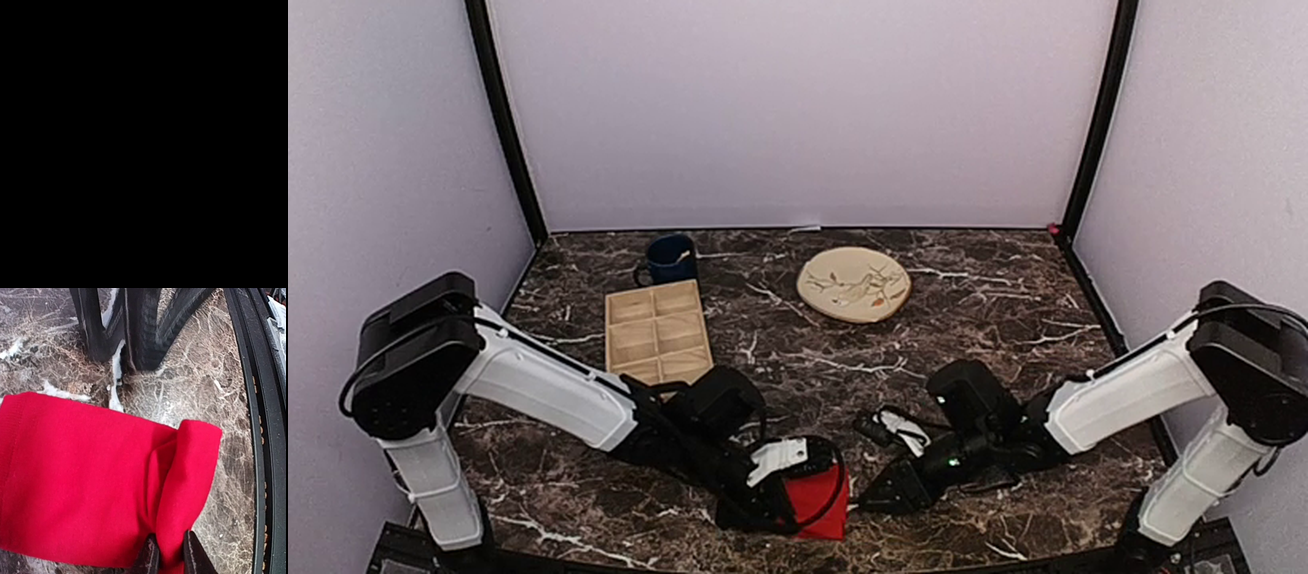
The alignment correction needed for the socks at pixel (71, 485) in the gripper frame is 0.046 meters to the left and 0.027 meters up.
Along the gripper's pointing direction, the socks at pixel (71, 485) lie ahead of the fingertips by 0.006 meters.
